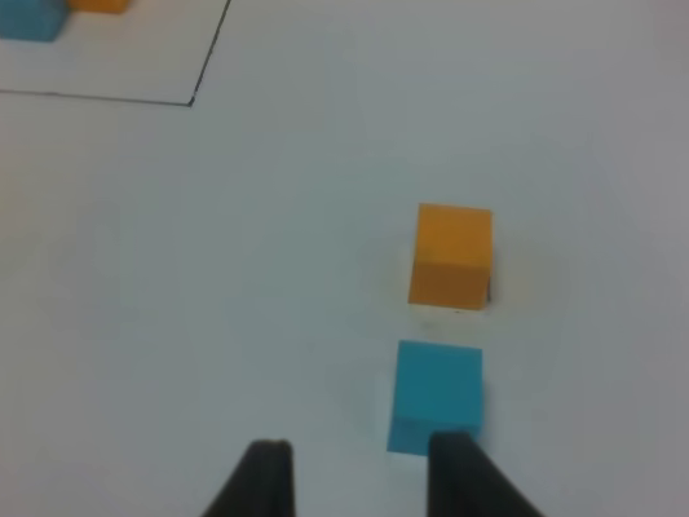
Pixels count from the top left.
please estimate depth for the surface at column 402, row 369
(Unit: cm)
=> 36.9
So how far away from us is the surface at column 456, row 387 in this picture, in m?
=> 0.365
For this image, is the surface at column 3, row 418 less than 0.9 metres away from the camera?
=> yep
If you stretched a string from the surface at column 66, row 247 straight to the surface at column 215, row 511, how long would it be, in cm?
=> 39.1
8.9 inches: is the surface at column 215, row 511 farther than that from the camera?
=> nope
